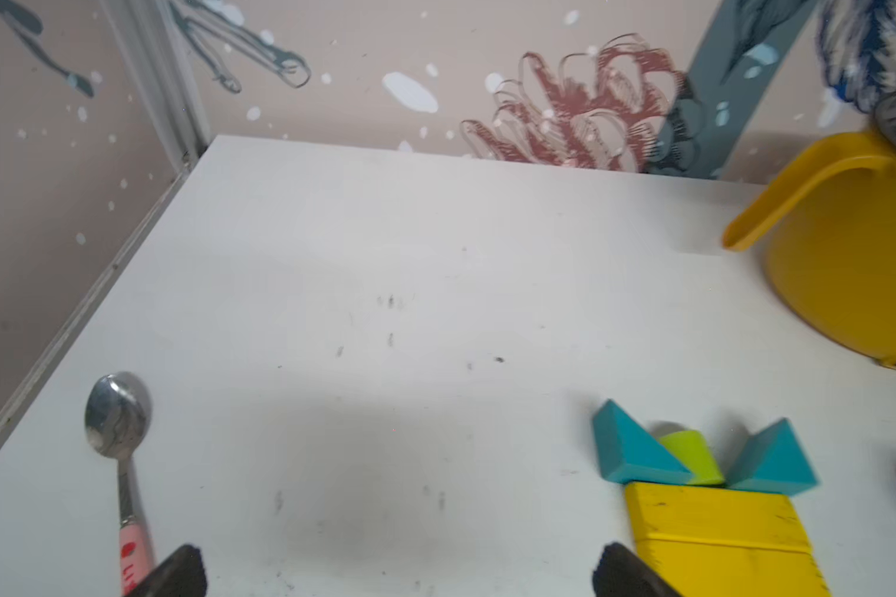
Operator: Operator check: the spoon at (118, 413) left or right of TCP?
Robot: Left
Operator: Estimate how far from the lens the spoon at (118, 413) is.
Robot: Approximately 9.8 in
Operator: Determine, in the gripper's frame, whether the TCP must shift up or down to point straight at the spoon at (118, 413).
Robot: Down
